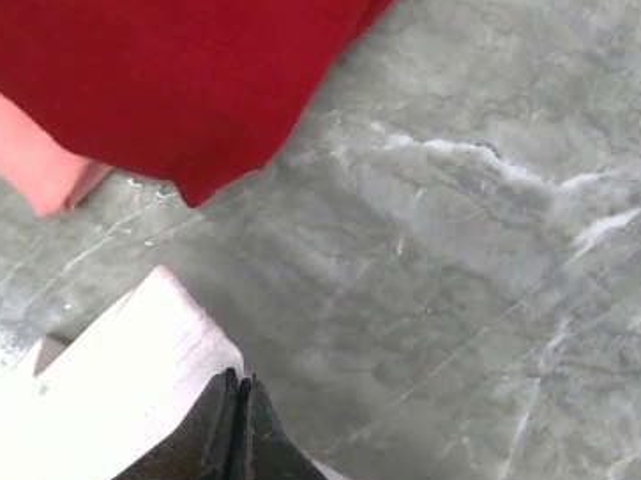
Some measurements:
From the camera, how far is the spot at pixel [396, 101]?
about 20 centimetres
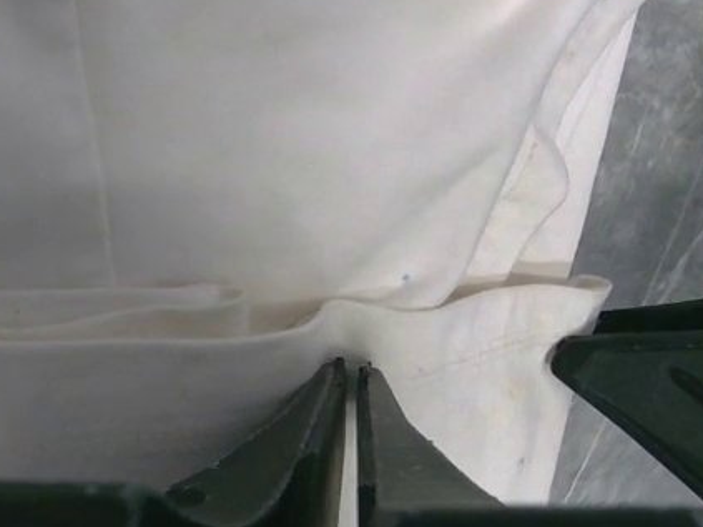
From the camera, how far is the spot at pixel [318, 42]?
about 12 centimetres
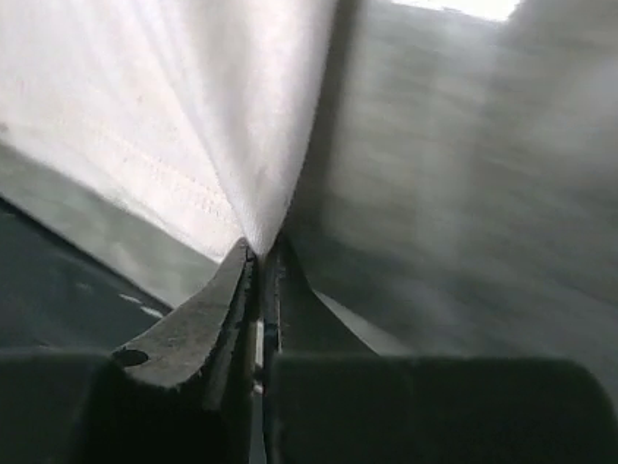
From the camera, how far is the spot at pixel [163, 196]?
about 17 centimetres
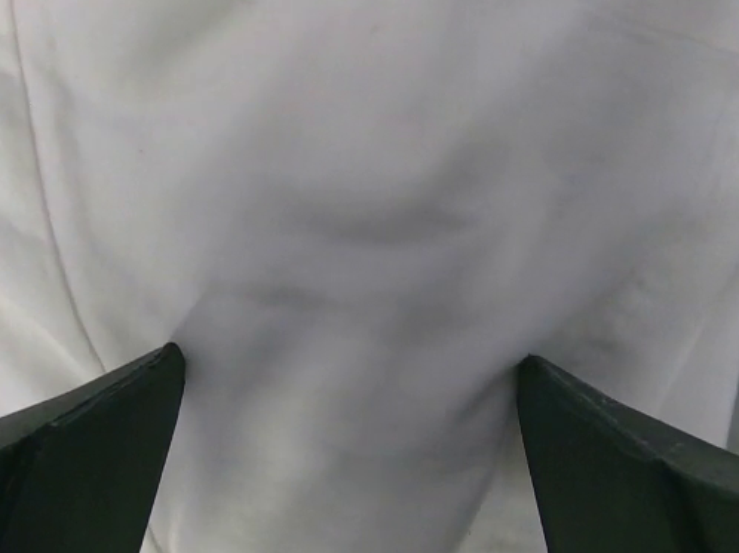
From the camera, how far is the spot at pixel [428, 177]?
about 14 centimetres
